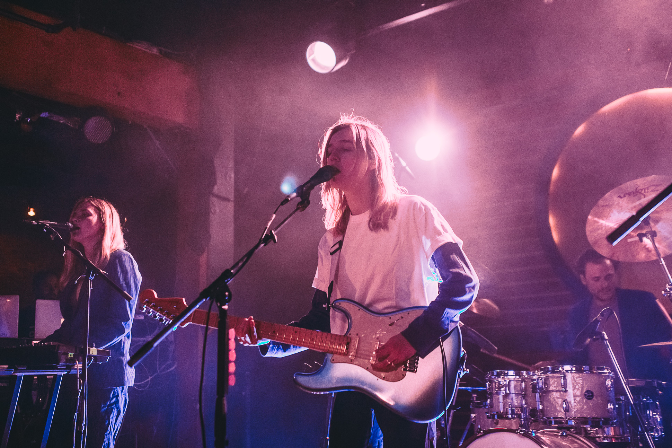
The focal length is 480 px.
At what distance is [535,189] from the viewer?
5723 mm

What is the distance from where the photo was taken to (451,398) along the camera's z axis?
7.29 feet

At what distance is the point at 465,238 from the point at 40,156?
5696 mm

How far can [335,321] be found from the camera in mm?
2523

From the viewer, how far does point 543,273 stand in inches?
220

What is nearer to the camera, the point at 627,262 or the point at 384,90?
the point at 627,262

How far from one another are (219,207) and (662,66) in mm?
5249

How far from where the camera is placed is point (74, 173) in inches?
262

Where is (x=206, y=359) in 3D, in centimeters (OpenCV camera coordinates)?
(-151, 158, 558)

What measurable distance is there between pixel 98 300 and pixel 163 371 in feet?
8.42

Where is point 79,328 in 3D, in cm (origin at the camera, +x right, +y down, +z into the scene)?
(-186, 76, 348)

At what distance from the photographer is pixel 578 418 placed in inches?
143

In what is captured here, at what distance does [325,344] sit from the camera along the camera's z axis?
2.38 meters

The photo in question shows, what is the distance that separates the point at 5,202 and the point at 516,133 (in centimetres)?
688

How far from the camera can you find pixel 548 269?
5.56 meters

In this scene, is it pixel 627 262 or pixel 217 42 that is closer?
pixel 627 262

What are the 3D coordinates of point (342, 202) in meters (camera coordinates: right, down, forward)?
(0.04, -0.14, 3.04)

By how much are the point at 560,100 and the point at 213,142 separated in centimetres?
425

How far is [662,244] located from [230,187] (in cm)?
477

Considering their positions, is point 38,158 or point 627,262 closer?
point 627,262

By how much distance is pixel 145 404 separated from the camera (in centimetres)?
569
